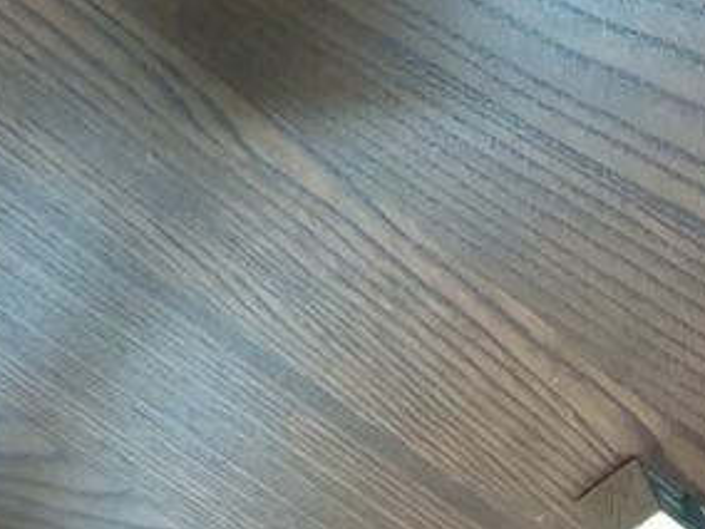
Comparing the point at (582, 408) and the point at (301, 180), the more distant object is the point at (582, 408).
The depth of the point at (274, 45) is 25 cm.
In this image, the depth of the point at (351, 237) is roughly 28 cm.
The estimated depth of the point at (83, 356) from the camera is 30 cm.
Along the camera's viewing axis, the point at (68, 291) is 29 cm out.
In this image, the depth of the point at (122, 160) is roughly 26 cm.
